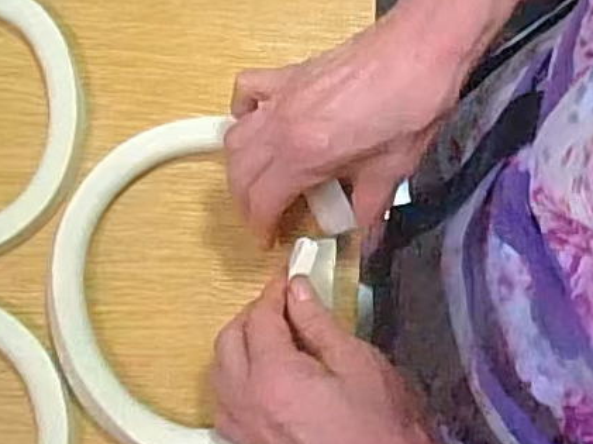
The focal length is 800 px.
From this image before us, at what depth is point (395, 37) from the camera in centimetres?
36.9

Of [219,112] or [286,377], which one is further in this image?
[219,112]

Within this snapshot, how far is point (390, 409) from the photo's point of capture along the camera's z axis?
359 millimetres

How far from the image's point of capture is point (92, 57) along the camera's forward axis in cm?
48.5

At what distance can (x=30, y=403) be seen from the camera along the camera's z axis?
1.450 feet

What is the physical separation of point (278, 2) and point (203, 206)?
0.139m

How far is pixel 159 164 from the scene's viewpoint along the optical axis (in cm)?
46.2

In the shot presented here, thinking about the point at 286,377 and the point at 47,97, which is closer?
the point at 286,377

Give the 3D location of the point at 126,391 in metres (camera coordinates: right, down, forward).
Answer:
(-0.089, 0.088, 0.429)

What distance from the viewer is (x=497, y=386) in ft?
1.227

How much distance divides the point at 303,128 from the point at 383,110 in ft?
0.125

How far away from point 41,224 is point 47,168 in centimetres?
3.4

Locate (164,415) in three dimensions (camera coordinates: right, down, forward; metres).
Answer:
(-0.070, 0.101, 0.436)

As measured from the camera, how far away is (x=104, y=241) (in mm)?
460

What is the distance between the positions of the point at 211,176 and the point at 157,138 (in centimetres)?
3.9

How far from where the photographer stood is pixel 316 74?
0.384m

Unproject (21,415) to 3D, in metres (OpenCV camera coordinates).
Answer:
(-0.148, 0.103, 0.440)

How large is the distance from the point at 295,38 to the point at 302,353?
0.677 feet

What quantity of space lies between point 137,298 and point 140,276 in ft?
0.039

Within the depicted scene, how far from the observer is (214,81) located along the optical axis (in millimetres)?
480
